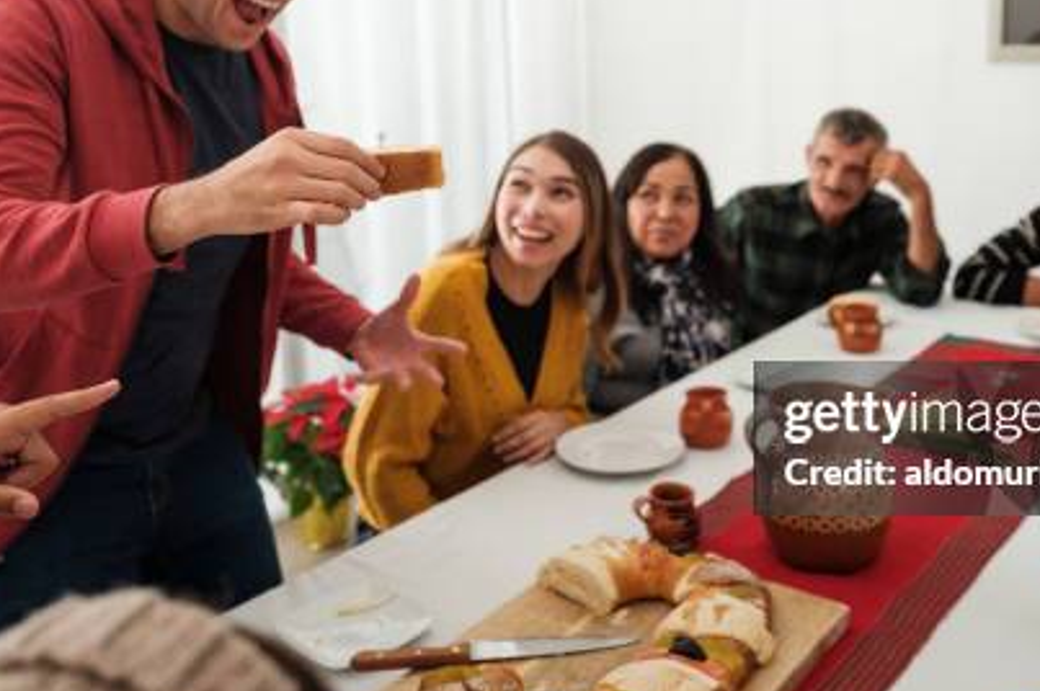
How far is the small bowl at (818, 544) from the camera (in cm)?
132.6
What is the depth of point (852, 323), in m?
2.303
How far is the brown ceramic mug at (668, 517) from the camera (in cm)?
136.5
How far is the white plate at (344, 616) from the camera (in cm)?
124.3
